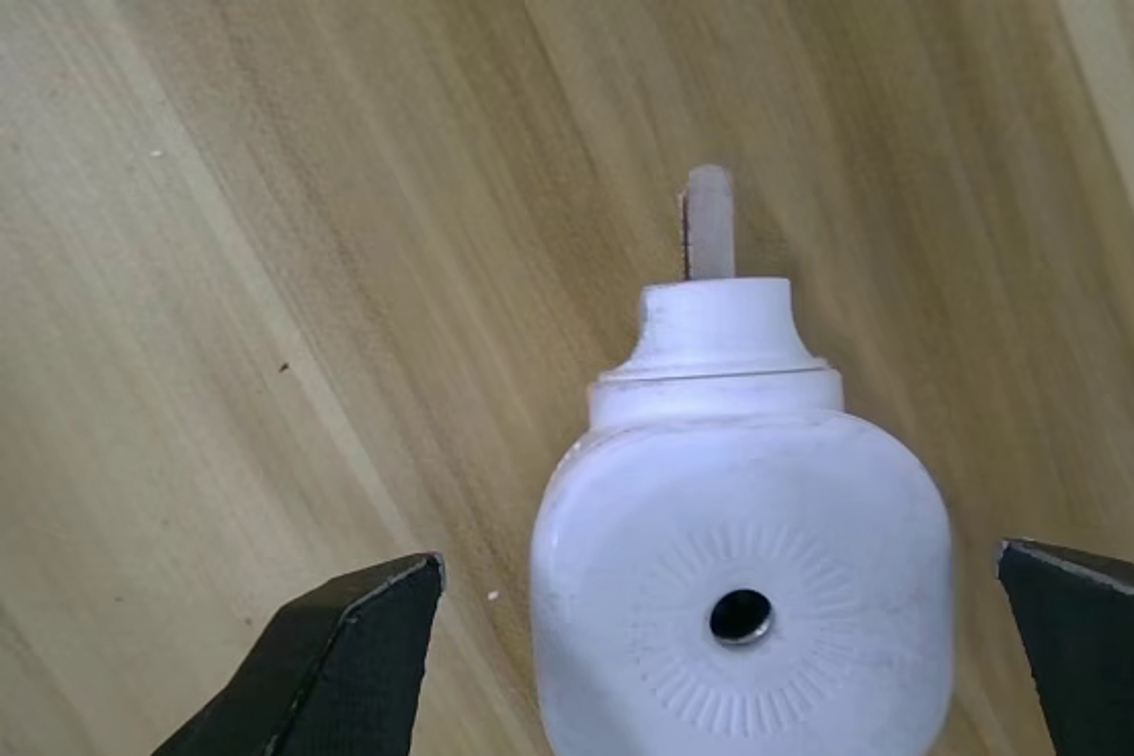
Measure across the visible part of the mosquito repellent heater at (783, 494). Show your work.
Actual size ≈ 4.5 cm
Edge pixels: (545, 502), (934, 489)
Size in the image = √((934 - 545)² + (502 - 489)²) = 389 px
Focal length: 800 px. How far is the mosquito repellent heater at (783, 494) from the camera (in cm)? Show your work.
Depth = focal length × actual size / size in the image = 800 × 4.5 / 389 = 9.3 cm
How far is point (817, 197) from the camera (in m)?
0.118
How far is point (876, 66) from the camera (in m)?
0.115
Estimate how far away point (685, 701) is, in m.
0.091
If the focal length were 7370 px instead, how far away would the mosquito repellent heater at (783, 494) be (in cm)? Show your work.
Depth = focal length × actual size / size in the image = 7370 × 4.5 / 389 = 85.3 cm
